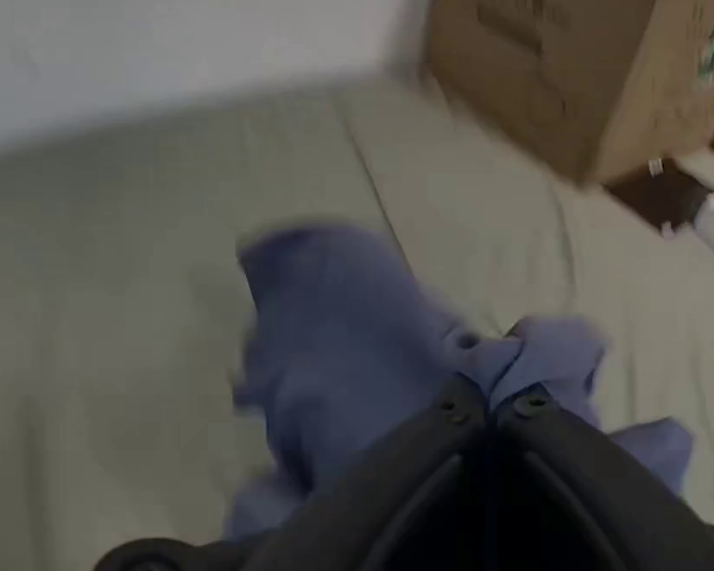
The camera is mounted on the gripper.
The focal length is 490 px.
Along the camera's viewing axis, the point at (156, 318) is 21.0 inches out.
From the lens, the point at (514, 9) is about 30.3 inches away.
Measured point to point, the point at (697, 266) and the point at (514, 9) are 22.5 inches apart.
distance from the point at (672, 383) to the point at (156, 318) is roughly 24.0 inches
The distance between the camera and the point at (615, 354) comes out to 21.6 inches.
The depth of the point at (261, 0) exceeds that of the point at (697, 266) by 9.5 inches.
The camera is separated from the point at (672, 383) by 20.6 inches.
